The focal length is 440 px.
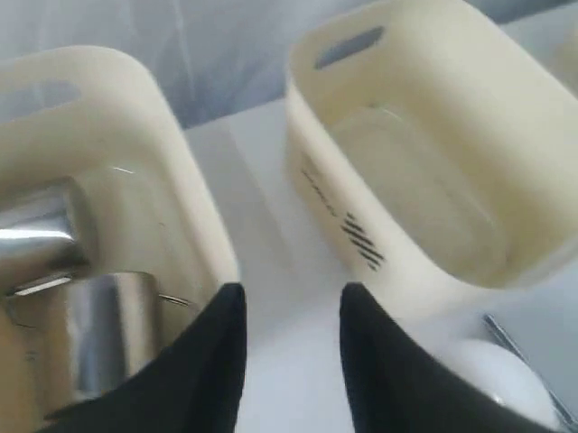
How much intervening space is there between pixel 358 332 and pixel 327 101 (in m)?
0.386

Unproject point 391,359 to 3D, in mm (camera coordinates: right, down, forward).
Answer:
(19, 29, 80)

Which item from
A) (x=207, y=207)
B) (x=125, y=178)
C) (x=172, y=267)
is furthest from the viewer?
(x=125, y=178)

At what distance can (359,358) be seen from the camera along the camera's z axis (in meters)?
0.093

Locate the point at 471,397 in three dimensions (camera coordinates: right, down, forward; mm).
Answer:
(28, 31, 69)

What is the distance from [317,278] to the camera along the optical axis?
15.77 inches

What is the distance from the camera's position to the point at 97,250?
0.389 metres

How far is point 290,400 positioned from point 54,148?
28.3 centimetres

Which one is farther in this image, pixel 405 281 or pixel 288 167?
pixel 288 167

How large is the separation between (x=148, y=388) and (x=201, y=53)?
0.437m

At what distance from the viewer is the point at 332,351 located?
37.0cm

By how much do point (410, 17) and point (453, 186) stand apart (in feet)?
0.580

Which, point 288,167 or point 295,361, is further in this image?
point 288,167

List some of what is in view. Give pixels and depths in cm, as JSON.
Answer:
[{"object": "triangle bin", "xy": [425, 162], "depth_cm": 47.9}]

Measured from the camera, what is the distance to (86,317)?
0.293 m

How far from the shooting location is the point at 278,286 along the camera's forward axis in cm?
39.5

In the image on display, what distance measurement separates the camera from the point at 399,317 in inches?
14.66

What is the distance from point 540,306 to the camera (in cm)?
40.3
